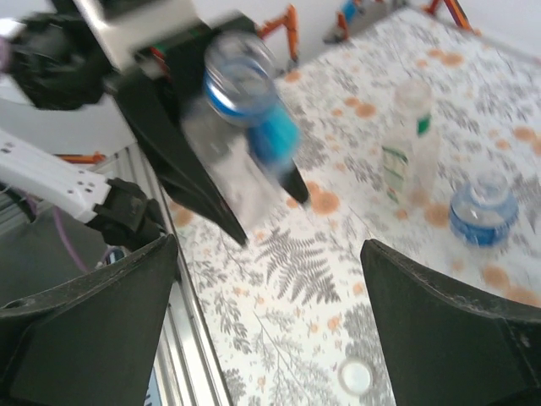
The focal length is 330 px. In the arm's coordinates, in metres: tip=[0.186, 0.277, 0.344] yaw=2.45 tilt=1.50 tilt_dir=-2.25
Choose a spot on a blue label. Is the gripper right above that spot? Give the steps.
Blue label: at (479, 236)
Going straight down, the gripper lands at: (345, 370)
Gap right in the picture: about 0.168 m
Gap up in the picture: about 0.108 m
Picture right, in the arm's axes = (cos(yaw), sin(yaw)) = (cos(2.45), sin(2.45)) = (-0.770, 0.638)
Picture up, in the arm's axes = (-sin(yaw), cos(yaw)) = (-0.638, -0.770)
Move = gap right * picture right + gap up * picture up = 0.168 * (-0.770, 0.638) + 0.108 * (-0.638, -0.770) = (-0.198, 0.024) m
Target = tip + move = (0.186, 0.277) + (-0.198, 0.024) = (-0.012, 0.301) m
Length of the move = sqrt((-0.198)^2 + 0.024^2) = 0.199 m
Lined up (within 0.02 m)? 0.199 >= 0.02, so no
